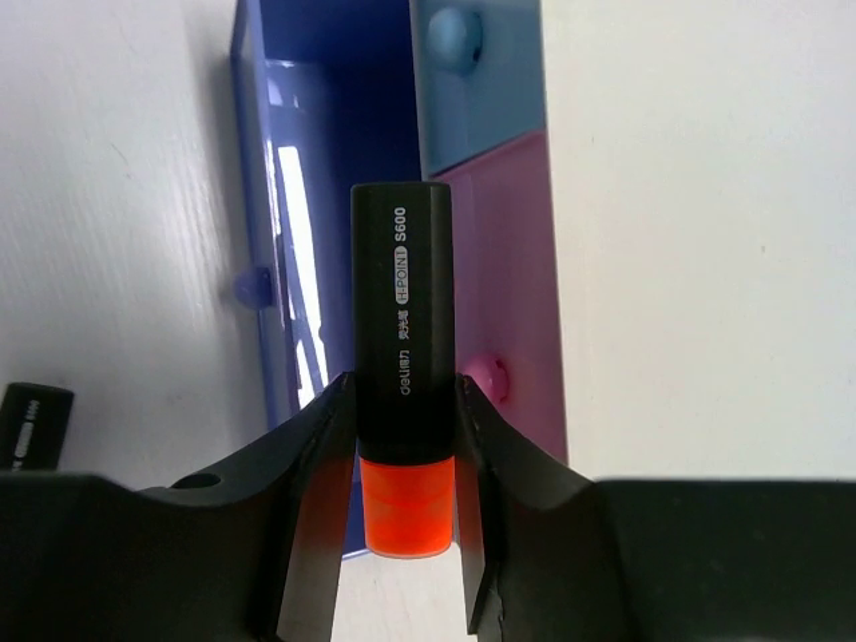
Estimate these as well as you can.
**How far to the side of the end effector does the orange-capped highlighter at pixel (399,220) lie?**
Looks like 1 millimeter left.

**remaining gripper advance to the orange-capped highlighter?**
It's 21 millimeters.

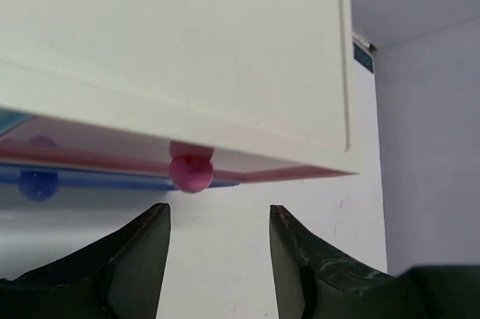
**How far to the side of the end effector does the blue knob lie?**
Looks like 97 millimeters left.

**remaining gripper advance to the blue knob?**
It's 28 millimeters.

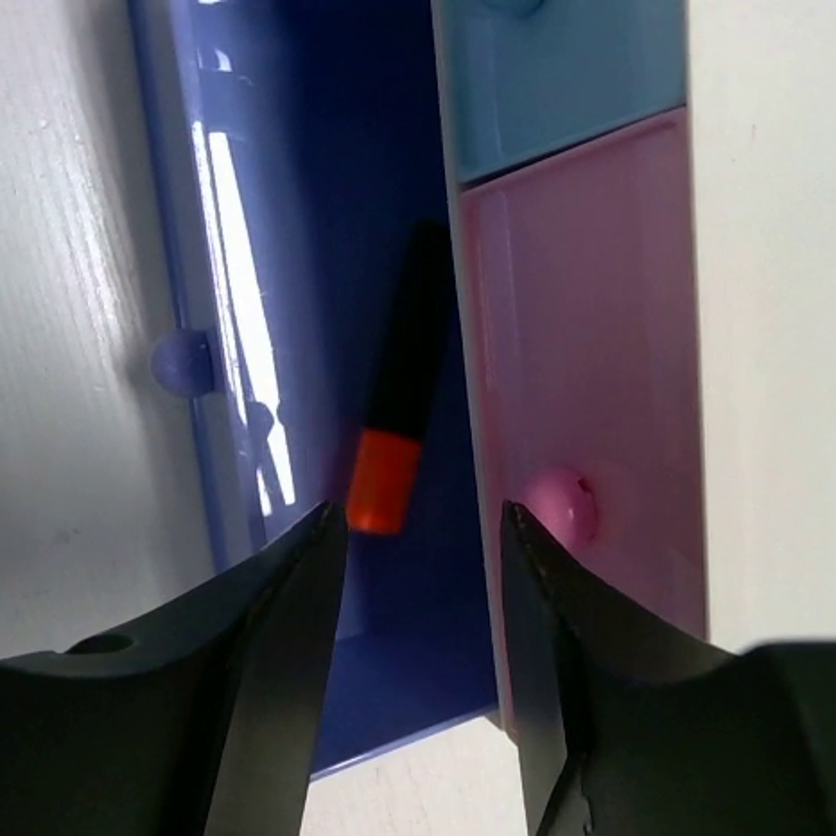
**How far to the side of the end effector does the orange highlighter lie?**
Looks like 10 millimeters left.

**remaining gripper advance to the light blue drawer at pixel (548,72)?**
It's 59 millimeters.

